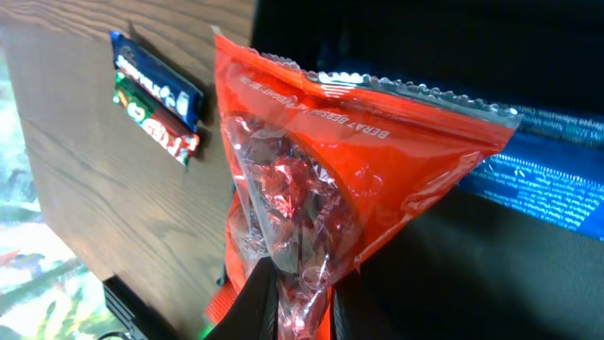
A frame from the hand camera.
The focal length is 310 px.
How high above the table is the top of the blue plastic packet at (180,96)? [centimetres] Measured up from the table, the highest point of the blue plastic packet at (180,96) is at 2.1 cm.
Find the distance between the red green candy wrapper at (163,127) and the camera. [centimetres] The distance between the lens and the red green candy wrapper at (163,127) is 28.9 cm.
